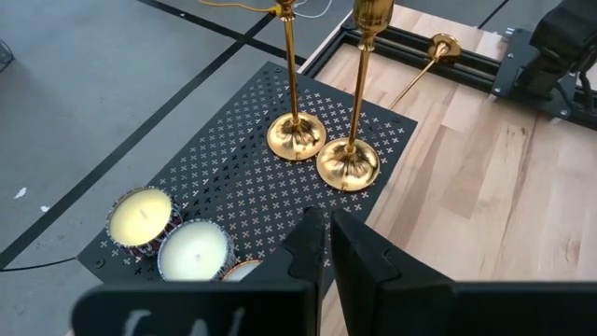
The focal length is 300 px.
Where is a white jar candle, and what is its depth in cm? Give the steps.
Location: (196, 256)
Opposite edges: (159, 250), (232, 250)
Size in the image = 232 - 159 = 73 px
Actual size ~ 6.2 cm
Distance from the camera = focal length * actual size / size in the image = 300 * 6.2 / 73 = 25.5 cm
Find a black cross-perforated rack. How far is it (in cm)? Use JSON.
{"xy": [235, 186], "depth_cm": 32.1}
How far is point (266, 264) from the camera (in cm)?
6.6
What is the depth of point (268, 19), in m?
2.09
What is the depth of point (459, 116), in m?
0.54
